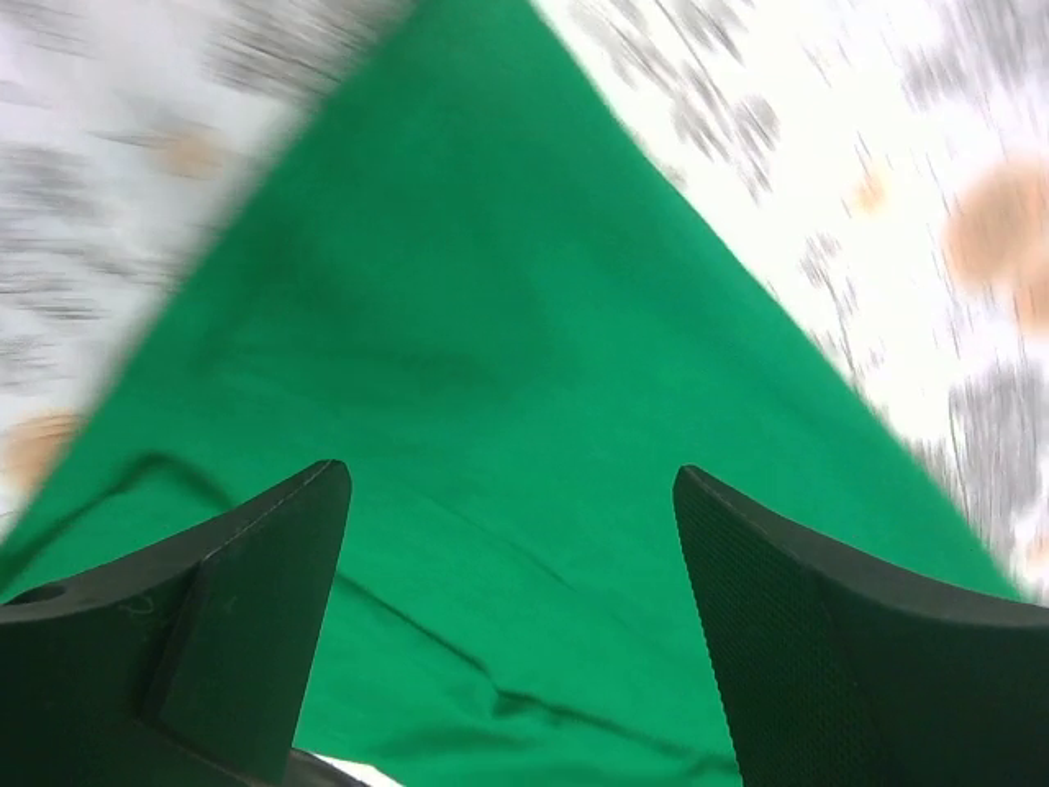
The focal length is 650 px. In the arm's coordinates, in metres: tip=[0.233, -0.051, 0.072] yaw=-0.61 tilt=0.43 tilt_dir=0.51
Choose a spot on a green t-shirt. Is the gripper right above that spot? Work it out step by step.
Green t-shirt: pixel (464, 302)
Where the gripper would land: (471, 368)
Offset right in the picture ≈ -0.002 m
Offset up in the picture ≈ 0.022 m
Picture right, in the arm's axes = (cos(yaw), sin(yaw)) = (cos(-0.61), sin(-0.61)) = (0.820, -0.573)
Picture up, in the arm's axes = (-sin(yaw), cos(yaw)) = (0.573, 0.820)
Move = offset right × picture right + offset up × picture up = -0.002 × (0.820, -0.573) + 0.022 × (0.573, 0.820) = (0.011, 0.019) m
Goal = tip + move = (0.233, -0.051) + (0.011, 0.019) = (0.244, -0.032) m
Distance to move = √(0.011² + 0.019²) = 0.022 m
Lined up (within 0.02 m)? 0.022 ≥ 0.02, so no
